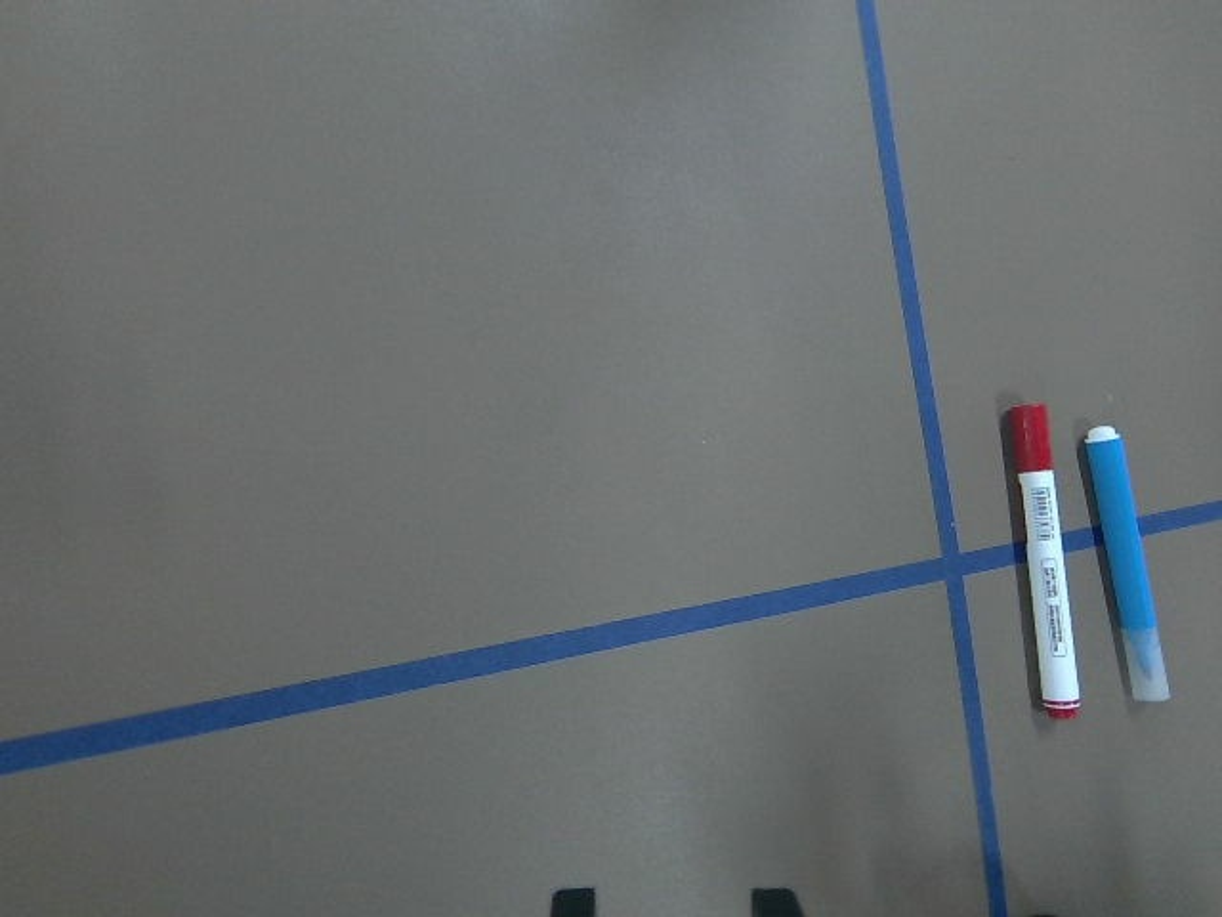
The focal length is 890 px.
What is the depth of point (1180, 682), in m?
0.444
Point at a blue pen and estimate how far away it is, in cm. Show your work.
Location: (1104, 447)
Opposite edges: (1101, 426), (1153, 700)
Size in pixels = √((1153 − 1101)² + (700 − 426)²) = 279 px
Actual size ≈ 13.4 cm
Depth = focal length × actual size ÷ size in pixels = 890 × 13.4 ÷ 279 = 42.7 cm
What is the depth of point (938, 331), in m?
0.403
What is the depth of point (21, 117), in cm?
27.7
